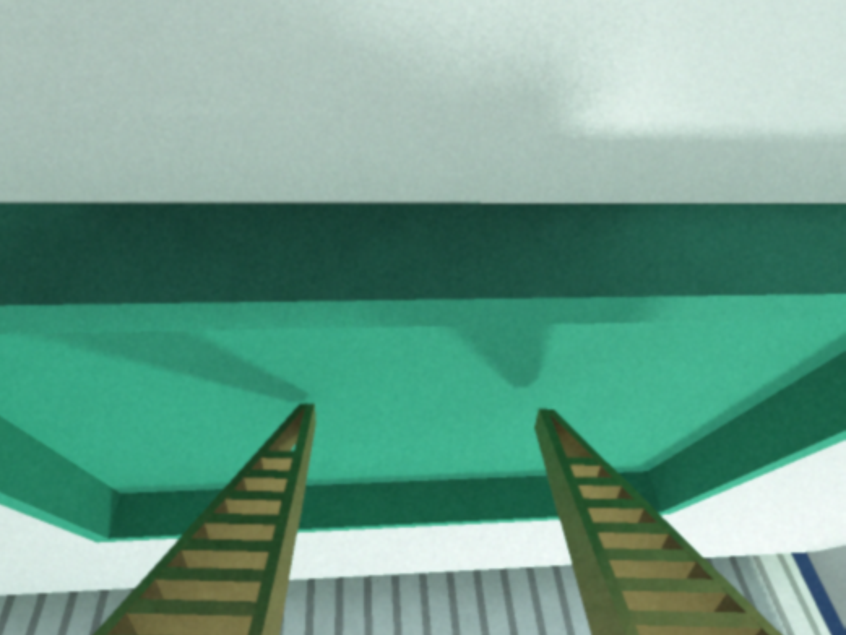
Operator: What's the left-right, up-down, front-back correction to get the jaws on the tray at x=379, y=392?
Robot: left 13 millimeters, then up 6 millimeters, then forward 3 millimeters
Operator: Quick check: fingertips to the surface at x=416, y=473, along the approach axis, how far?
Robot: 35 millimeters
Operator: Give me the fingertip distance to the surface at x=690, y=539.
Robot: 429 millimeters
